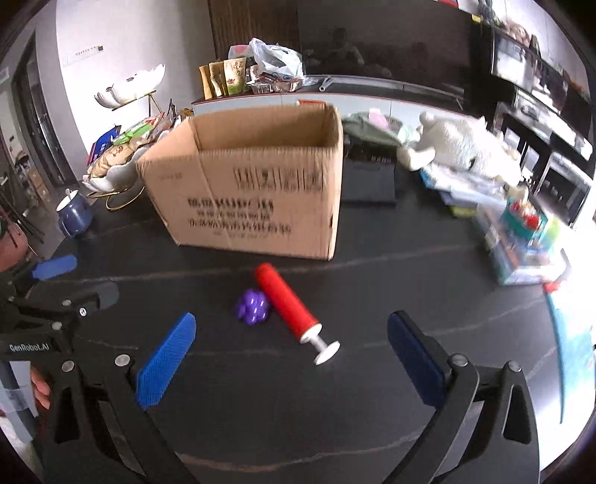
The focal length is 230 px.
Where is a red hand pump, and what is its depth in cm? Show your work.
Location: (286, 301)
Endpoints: (283, 320), (304, 304)
Size in the image = √((304 - 283)² + (320 - 304)²) = 26 px
True size ≈ 2.6 cm
Distance = focal length × true size / size in the image = 230 × 2.6 / 26 = 23.0 cm
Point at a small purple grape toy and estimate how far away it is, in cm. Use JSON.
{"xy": [252, 307], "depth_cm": 22.5}
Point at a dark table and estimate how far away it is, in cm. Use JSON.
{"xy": [260, 409], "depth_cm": 17.4}
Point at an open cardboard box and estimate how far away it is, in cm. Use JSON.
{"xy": [253, 200], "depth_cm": 22.8}
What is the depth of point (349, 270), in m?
0.275
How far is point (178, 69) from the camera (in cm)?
207.9
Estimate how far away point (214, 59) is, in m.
2.609
